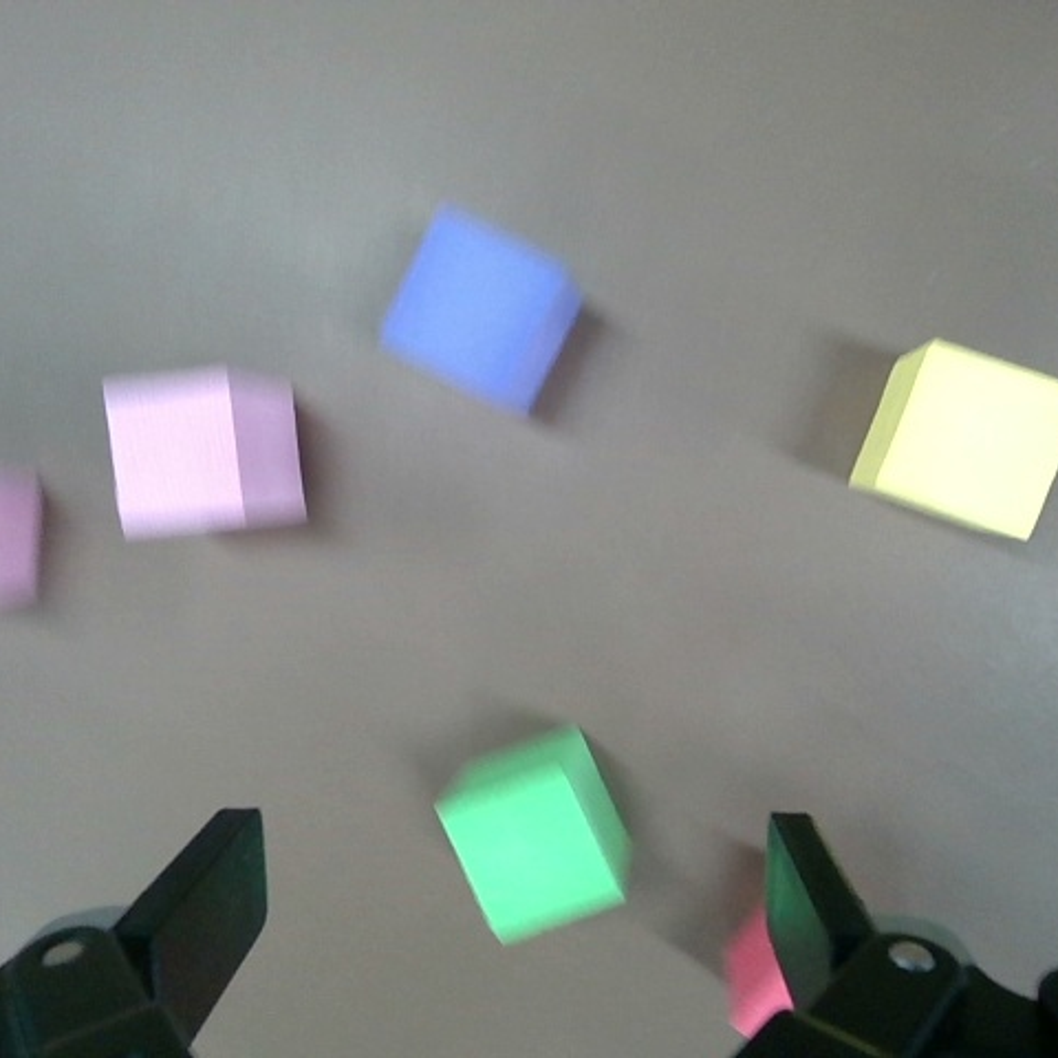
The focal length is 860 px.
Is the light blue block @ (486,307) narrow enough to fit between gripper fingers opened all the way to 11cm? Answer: yes
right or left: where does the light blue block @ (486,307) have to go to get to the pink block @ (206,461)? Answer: left
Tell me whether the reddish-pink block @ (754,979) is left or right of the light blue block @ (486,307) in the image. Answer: right
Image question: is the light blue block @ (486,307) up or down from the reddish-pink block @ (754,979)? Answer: up
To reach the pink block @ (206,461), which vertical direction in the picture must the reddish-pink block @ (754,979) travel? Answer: up
